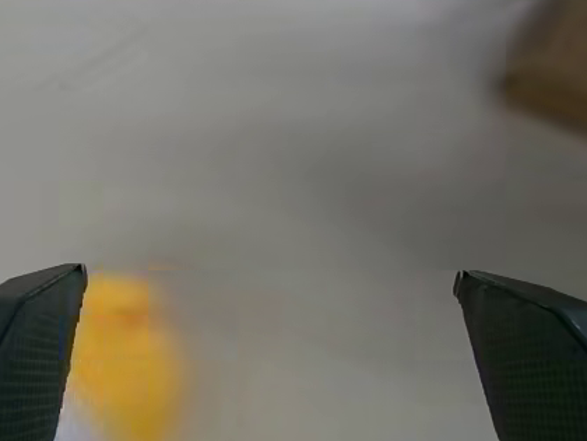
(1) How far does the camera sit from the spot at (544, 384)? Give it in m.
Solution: 0.08 metres
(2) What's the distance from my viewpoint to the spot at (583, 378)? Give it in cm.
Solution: 7 centimetres
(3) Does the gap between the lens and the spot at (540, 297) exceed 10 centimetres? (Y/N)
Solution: N
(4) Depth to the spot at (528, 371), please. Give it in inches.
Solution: 3 inches
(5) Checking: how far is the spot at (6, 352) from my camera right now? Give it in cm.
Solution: 6 centimetres
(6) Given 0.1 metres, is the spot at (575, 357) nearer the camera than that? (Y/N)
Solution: Y
